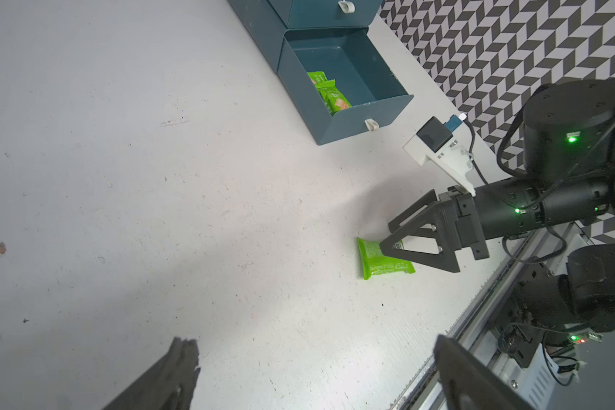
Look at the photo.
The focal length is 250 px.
To aim the arm at the green cookie packet at (335, 100), jog it 6.0 centimeters to the right and 4.0 centimeters up.
Ignoring sideways offset, the green cookie packet at (335, 100) is ahead of the fingertips along the tool axis by 40.4 centimeters.
